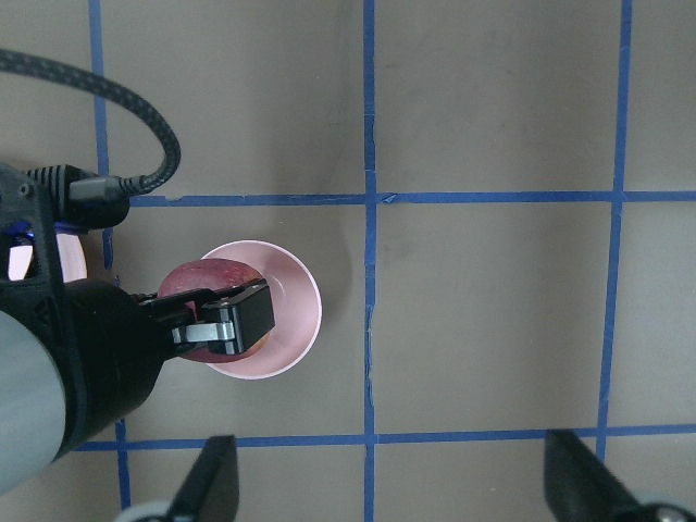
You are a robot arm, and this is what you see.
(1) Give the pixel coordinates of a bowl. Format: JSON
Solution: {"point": [295, 315]}
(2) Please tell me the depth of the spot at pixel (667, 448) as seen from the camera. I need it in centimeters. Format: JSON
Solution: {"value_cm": 52.1}
